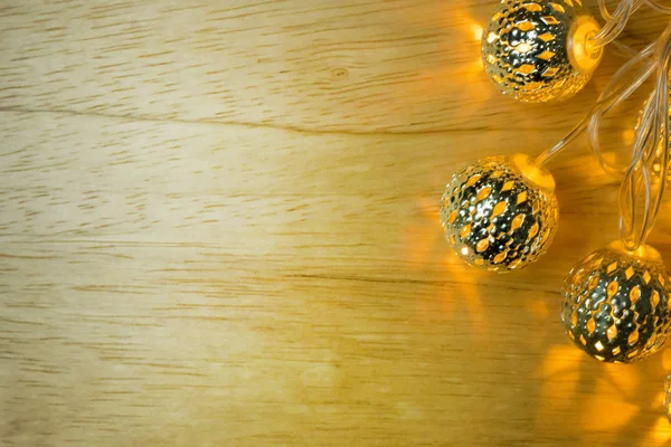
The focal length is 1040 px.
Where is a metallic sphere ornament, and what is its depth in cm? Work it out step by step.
Location: (500, 212)
Edge pixels: (451, 245), (553, 179)
Size in pixels = sqrt((553 - 451)^2 + (245 - 179)^2) = 121 px
True size ≈ 4.0 cm
Depth = focal length * true size / size in pixels = 1040 * 4.0 / 121 = 34.4 cm
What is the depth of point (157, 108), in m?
0.38
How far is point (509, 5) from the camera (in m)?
0.34
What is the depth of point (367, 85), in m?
0.38
